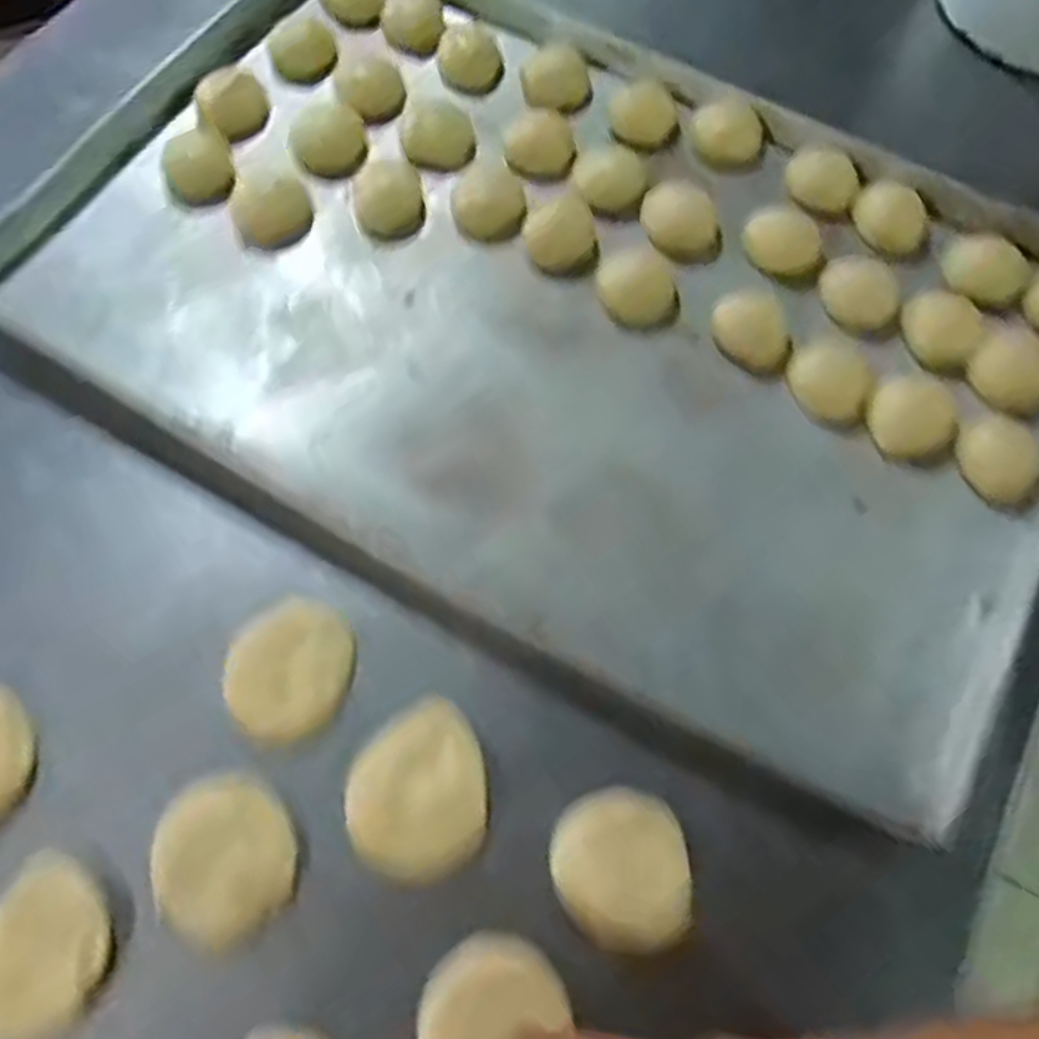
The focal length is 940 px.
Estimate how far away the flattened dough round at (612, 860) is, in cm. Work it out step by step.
Edges: (620, 786), (620, 953)
Actual size ≈ 8.7 cm
Apparent size = 953 − 786 = 167 px
Depth = focal length × actual size / apparent size = 940 × 8.7 / 167 = 49.0 cm
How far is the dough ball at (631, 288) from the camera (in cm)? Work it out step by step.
Edges: (637, 246), (637, 330)
Actual size ≈ 6.0 cm
Apparent size = 330 − 246 = 84 px
Depth = focal length × actual size / apparent size = 940 × 6.0 / 84 = 67.1 cm
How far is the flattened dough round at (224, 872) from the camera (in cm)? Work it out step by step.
Edges: (224, 772), (224, 950)
Actual size ≈ 9.3 cm
Apparent size = 950 − 772 = 178 px
Depth = focal length × actual size / apparent size = 940 × 9.3 / 178 = 49.1 cm
